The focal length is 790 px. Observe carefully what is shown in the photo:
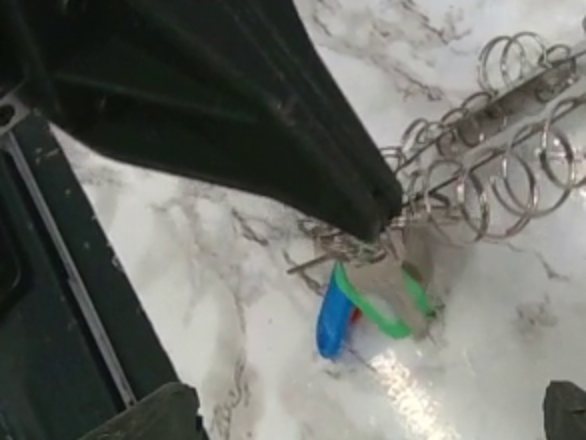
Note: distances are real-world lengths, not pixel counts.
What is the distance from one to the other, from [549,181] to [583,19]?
0.070 metres

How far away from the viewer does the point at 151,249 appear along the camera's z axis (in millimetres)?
406

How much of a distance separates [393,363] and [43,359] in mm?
208

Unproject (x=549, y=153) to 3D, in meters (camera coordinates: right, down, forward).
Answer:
(0.097, -0.026, 0.293)

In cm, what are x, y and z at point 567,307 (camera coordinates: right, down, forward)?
(9.8, 3.1, 27.1)

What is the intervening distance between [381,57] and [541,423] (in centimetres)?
18.1

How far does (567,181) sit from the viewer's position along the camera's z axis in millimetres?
287

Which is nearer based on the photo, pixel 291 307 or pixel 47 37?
pixel 47 37

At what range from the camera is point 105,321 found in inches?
16.25

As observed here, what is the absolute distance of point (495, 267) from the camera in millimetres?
293

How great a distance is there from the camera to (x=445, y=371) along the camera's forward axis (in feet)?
0.951

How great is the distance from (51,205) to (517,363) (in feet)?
0.979

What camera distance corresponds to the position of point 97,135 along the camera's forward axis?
0.654ft

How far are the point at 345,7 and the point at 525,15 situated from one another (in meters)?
0.095

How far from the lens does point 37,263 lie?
17.89 inches

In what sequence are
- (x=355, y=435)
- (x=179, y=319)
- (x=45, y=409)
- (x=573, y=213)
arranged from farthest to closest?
(x=45, y=409), (x=179, y=319), (x=355, y=435), (x=573, y=213)

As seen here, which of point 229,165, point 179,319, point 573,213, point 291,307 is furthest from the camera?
point 179,319

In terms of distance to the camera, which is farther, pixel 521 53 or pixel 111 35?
pixel 521 53

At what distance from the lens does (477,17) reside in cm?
33.8

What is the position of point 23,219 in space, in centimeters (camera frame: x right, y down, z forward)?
(-15.2, 0.1, 47.3)

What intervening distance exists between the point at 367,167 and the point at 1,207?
36.0 centimetres

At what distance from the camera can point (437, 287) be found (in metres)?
0.303

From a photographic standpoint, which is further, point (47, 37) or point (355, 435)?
point (355, 435)
